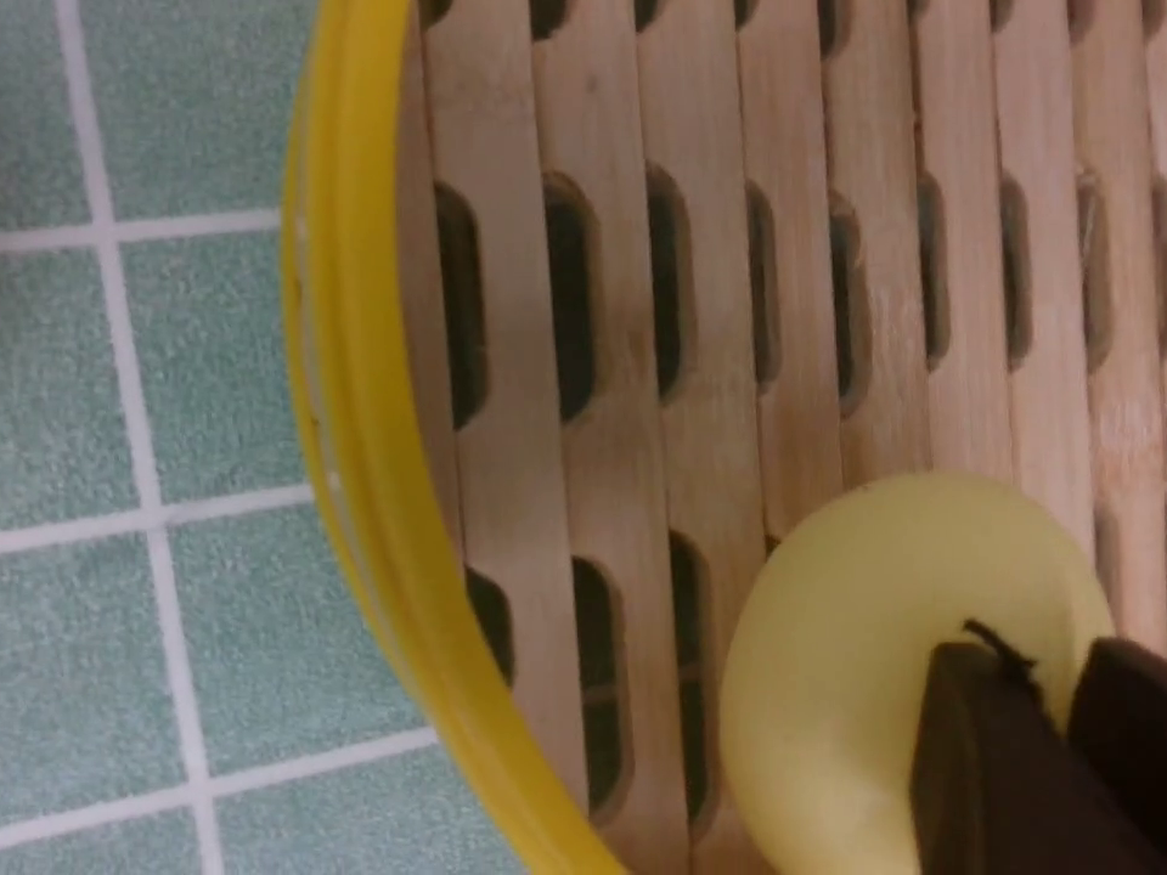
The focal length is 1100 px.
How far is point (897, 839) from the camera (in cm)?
10.5
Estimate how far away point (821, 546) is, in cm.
10.8
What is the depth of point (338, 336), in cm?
9.8
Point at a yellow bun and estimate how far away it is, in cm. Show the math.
Pixel: (934, 551)
Opposite edges: (742, 812), (1046, 512)
Span in the image = √((1046 − 742)² + (812 − 512)²) = 427 px
True span ≈ 4.5 cm
Distance from the camera = focal length × true span / span in the image = 1100 × 4.5 / 427 = 11.6 cm
